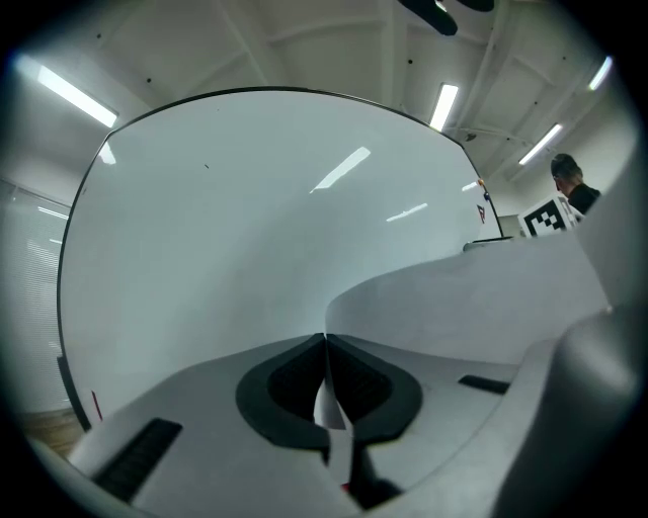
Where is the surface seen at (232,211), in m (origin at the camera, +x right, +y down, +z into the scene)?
(-0.109, -0.056, 0.161)

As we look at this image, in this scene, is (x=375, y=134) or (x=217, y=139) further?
(x=375, y=134)

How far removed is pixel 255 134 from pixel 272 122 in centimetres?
4.2

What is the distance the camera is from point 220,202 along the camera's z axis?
156mm

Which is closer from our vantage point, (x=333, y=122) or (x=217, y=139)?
(x=217, y=139)

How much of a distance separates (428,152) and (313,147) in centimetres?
30.8

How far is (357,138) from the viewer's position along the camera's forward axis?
0.767 feet

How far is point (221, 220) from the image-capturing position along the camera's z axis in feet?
0.513

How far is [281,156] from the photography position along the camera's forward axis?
0.618 feet

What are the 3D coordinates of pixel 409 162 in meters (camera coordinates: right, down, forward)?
(0.173, -0.197, 0.255)

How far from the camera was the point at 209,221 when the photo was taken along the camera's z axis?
0.151m

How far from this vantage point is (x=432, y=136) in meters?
0.334

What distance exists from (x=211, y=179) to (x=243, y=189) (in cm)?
4.8

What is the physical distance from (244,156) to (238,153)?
0.039ft

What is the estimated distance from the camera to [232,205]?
0.161 metres

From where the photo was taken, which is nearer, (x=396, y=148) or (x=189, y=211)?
(x=189, y=211)

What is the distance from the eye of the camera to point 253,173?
17.3 centimetres

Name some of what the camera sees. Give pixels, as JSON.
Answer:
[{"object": "sheet", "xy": [476, 305]}]
